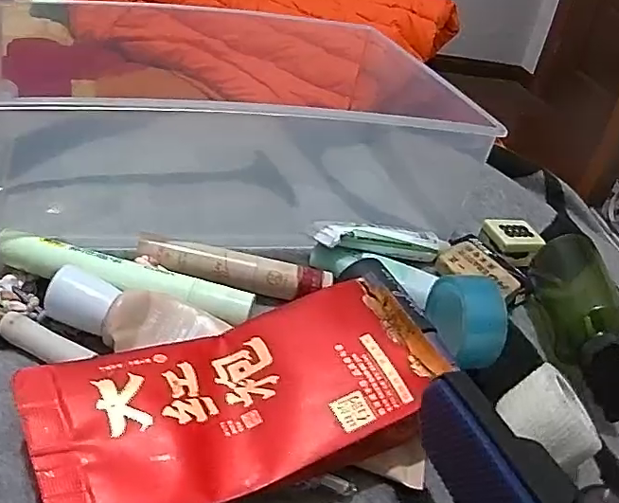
Q: How far is it from the point at (381, 128) over to the point at (309, 182) (mm)?
A: A straight line from the point at (381, 128) to the point at (309, 182) would be 40 millimetres long.
Q: checking depth order, the point at (346, 466) or the point at (107, 218) nearer the camera?
A: Between the point at (107, 218) and the point at (346, 466), the nearer to the camera turns out to be the point at (346, 466).
Q: camera distance: the point at (32, 250) less than the point at (381, 128)? (Y/N)
A: Y
Q: At what distance from the camera does the point at (309, 182) appear (mm)?
A: In this image, the depth of the point at (309, 182) is roughly 257 millimetres.
